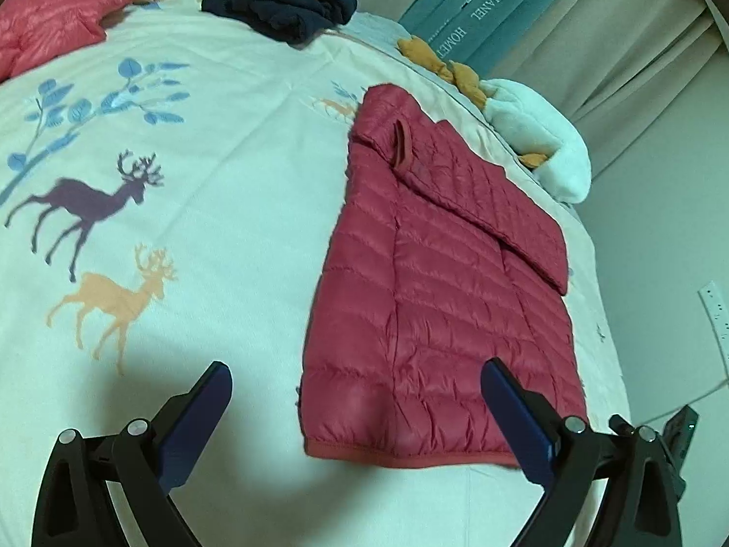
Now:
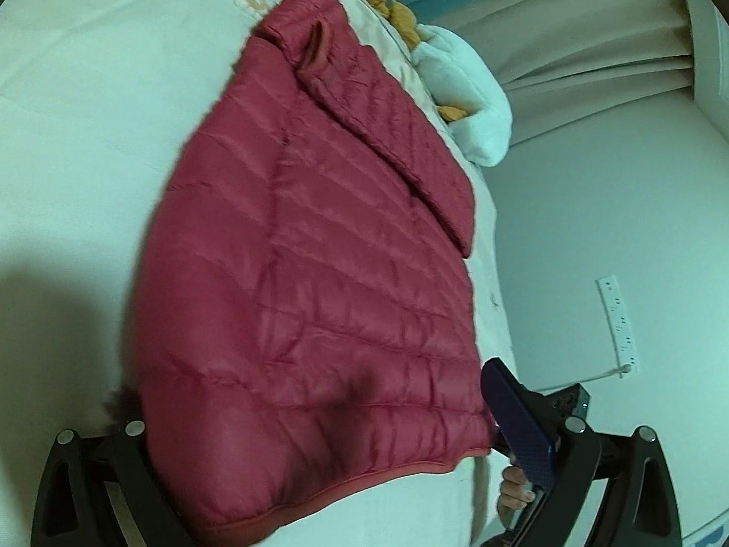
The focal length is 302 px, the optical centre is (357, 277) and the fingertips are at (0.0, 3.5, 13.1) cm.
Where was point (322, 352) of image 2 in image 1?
[433, 364]
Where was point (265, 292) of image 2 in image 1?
[392, 327]
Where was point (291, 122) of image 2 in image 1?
[399, 212]
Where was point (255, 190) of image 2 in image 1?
[382, 266]
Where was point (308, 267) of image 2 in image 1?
[421, 310]
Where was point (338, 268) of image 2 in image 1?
[443, 310]
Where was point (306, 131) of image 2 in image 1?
[410, 216]
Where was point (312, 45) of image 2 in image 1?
[398, 143]
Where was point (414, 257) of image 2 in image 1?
[505, 299]
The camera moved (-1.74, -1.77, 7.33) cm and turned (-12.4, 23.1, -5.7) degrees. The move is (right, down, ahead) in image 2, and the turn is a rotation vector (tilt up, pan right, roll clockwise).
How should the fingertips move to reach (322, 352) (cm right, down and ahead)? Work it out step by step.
In image 1: (433, 364)
Lens distortion: small
Without the rotation = (433, 364) rotated by (12.4, -23.1, 5.7) degrees = (303, 296)
Disparity in y = 296 − 352 = -56 px
Pixels from centre = 296 − 277 = 19 px
Depth = (focal length × move down − pixels from centre × move ahead) ÷ disparity = (302 × (-1.77) − 19 × 7.33) ÷ (-56) = (-534.54 − 139.27) ÷ (-56) = -673.81 ÷ (-56) = 12.0 cm
Right of the camera = (x − centre x) × depth ÷ focal length = (322 − 357) × 12.0 ÷ 302 = -1.4 cm
Down from the camera = (y − centre y) × depth ÷ focal length = (352 − 277) × 12.0 ÷ 302 = 3.0 cm
Offset = (right, down, depth) − fingertips = (-1.4, 3.0, 12.0) − (0.0, 3.5, 13.1) = (-1.4, -0.5, -1.1) cm
Would closing now pinch that exact spot? yes
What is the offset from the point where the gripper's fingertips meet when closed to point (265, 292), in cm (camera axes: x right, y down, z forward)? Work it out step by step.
In image 1: (392, 327)
Lens distortion: small
Without the rotation = (392, 327) rotated by (12.4, -23.1, 5.7) degrees = (266, 258)
Disparity in y = 258 − 292 = -34 px
Pixels from centre = 258 − 277 = -19 px
Depth = (focal length × move down − pixels from centre × move ahead) ÷ disparity = (302 × (-1.77) − (-19) × 7.33) ÷ (-34) = (-534.54 − (-139.27)) ÷ (-34) = -395.27 ÷ (-34) = 11.6 cm
Right of the camera ≈ -3.7 cm
Down from the camera ≈ 0.6 cm
Offset = (right, down, depth) − fingertips = (-3.7, 0.6, 11.6) − (0.0, 3.5, 13.1) = (-3.7, -2.9, -1.5) cm
Would closing now pinch that exact spot? no
